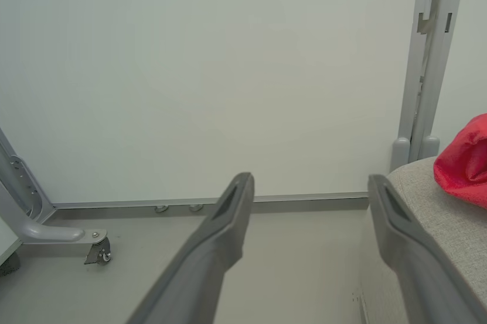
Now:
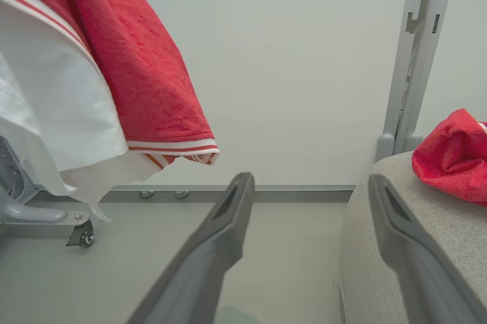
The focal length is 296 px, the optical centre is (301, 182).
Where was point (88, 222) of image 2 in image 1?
[105, 239]
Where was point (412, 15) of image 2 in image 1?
[423, 15]
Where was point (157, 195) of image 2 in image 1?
[172, 209]
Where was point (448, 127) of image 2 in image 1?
[473, 135]
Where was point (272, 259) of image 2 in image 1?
[289, 271]
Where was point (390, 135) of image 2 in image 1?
[405, 140]
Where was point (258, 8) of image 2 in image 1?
[265, 18]
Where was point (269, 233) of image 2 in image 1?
[285, 245]
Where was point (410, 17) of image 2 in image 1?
[421, 17]
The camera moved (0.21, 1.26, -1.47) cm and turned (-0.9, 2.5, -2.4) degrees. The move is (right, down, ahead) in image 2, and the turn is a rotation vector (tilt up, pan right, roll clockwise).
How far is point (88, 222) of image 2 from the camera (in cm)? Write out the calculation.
Match in image 1: (105, 239)
Lens distortion: small
With the camera's turn undone = (105, 239) rotated by (0.9, -2.5, 2.4) degrees = (84, 227)
Parallax in y = 227 - 222 = 5 px, too small to triangulate
Depth by eye ≈ 75.0 cm
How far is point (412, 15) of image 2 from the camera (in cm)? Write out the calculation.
Match in image 1: (423, 15)
Lens distortion: small
With the camera's turn undone = (423, 15) rotated by (0.9, -2.5, 2.4) degrees = (416, 17)
Parallax in x = 416 - 412 = 4 px, too small to triangulate
Depth by eye ≈ 60.9 cm
